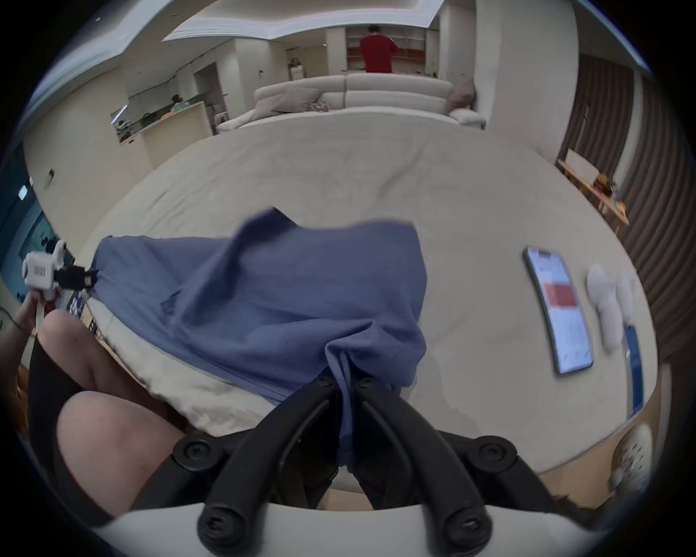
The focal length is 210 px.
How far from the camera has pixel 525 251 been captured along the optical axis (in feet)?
0.641

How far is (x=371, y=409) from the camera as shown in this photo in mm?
74

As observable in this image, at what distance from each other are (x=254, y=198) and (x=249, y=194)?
0.077 feet

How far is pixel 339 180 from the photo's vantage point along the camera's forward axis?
298mm

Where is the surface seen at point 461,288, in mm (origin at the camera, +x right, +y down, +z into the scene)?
(106, 9, 175)

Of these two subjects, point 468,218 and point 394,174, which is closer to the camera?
point 468,218

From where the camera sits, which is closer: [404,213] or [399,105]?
[404,213]

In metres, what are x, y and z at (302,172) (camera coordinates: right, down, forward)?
(-0.082, -0.189, 0.328)

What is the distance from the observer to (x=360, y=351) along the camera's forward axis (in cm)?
10.2

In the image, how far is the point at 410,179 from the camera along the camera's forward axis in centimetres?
29.5

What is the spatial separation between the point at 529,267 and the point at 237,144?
0.848m

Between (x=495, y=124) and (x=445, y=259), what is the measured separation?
1.834m

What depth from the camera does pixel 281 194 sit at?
0.937ft

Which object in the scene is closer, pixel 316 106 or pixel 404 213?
pixel 404 213

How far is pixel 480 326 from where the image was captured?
0.497 feet

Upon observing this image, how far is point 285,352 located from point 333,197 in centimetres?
22.1

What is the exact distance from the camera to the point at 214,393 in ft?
0.385

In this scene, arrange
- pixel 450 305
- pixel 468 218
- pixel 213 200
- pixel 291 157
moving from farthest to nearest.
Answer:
pixel 291 157 > pixel 213 200 > pixel 468 218 > pixel 450 305

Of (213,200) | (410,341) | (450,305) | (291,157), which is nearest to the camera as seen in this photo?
(410,341)

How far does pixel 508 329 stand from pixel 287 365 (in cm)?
18.5

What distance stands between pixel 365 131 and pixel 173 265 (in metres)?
0.570

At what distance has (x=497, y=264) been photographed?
18.9cm

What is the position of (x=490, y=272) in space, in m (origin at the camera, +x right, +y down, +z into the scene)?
(0.149, -0.007, 0.184)
